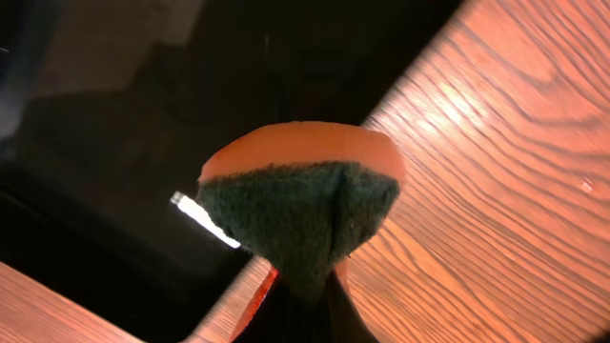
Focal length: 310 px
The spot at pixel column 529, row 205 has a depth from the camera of 18.8 cm.
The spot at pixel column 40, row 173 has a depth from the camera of 20.1 cm.
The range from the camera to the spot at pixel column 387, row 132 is 18.0 cm.
